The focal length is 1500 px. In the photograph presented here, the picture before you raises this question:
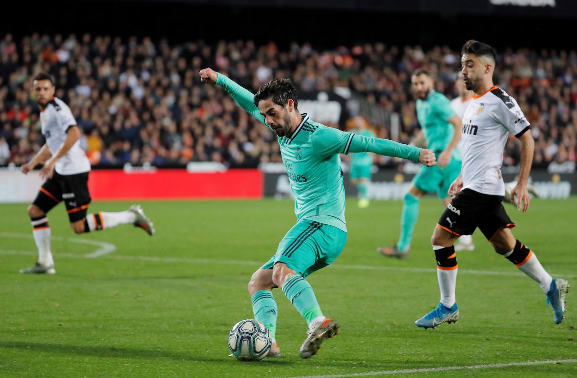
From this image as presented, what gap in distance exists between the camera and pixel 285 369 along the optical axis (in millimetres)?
9266

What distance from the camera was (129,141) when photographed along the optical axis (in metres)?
46.9

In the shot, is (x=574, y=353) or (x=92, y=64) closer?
(x=574, y=353)

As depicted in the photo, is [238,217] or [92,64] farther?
[92,64]

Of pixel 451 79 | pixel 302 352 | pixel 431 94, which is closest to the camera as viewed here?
pixel 302 352

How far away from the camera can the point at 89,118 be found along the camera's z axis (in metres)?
47.5

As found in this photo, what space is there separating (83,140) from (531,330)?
34491 mm

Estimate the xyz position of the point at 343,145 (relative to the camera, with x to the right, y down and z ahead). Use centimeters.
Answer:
(35, -28, 951)

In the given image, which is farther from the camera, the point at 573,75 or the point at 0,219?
the point at 573,75

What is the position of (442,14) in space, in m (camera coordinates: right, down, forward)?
(6.74, -7.67, 65.87)

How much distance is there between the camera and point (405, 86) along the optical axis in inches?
2399

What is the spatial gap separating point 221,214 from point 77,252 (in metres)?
13.7

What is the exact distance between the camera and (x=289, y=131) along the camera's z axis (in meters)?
9.66

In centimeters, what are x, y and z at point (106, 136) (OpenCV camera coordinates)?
(-563, -162, 4662)

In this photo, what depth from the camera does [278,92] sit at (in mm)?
9367

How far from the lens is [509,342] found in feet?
35.7

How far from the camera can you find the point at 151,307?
13664mm

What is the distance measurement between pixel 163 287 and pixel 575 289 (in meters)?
4.32

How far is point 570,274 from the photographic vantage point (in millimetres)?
17703

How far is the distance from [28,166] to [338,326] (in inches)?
396

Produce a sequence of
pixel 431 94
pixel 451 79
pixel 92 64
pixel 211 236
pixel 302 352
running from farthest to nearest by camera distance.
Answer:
pixel 451 79 → pixel 92 64 → pixel 211 236 → pixel 431 94 → pixel 302 352

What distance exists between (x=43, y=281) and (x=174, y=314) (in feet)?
13.1

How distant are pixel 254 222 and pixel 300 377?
22572 mm
